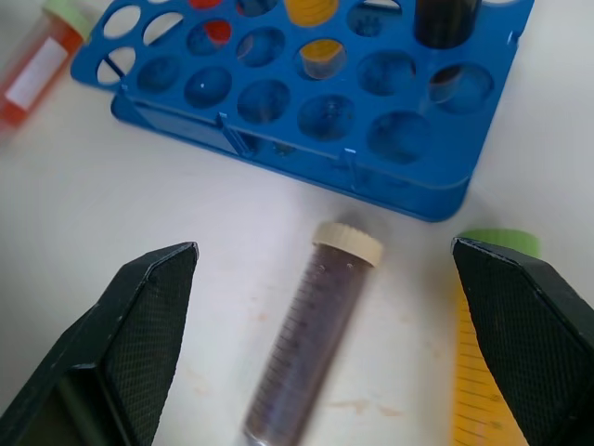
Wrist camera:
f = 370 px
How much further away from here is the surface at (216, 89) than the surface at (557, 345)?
14.3 centimeters
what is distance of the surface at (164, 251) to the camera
8.5 centimeters
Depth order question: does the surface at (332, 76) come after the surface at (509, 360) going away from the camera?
Yes
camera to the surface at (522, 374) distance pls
7.1 centimeters
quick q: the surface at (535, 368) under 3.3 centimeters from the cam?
No
